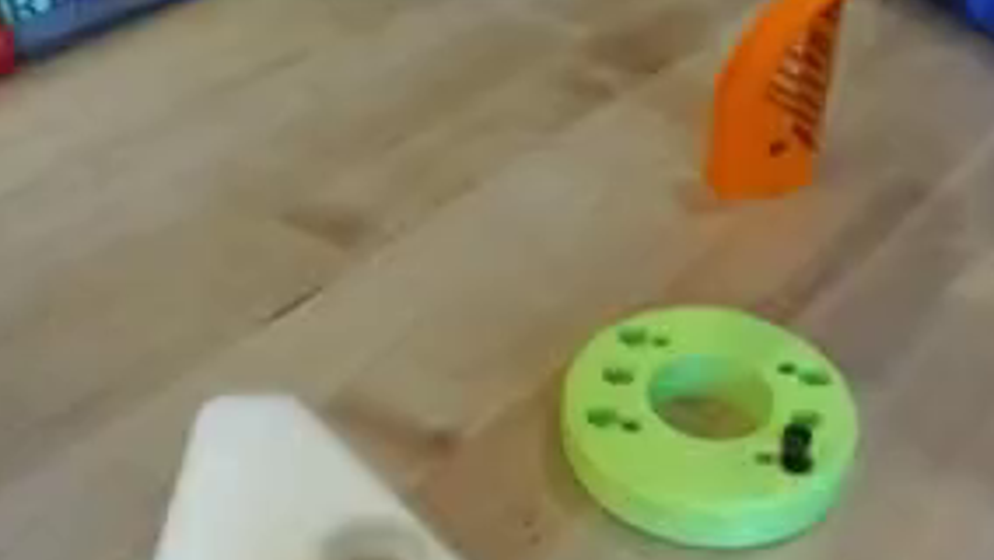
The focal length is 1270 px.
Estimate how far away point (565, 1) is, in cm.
64.2
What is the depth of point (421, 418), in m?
0.404
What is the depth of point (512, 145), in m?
0.533
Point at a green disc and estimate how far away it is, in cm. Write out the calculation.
Position in the image: (708, 404)
Endpoints: (565, 428), (855, 428)
Span in the image = 855 − 565 = 290 px
True span ≈ 8.6 cm
Depth = focal length × true span ÷ span in the image = 1270 × 8.6 ÷ 290 = 37.7 cm
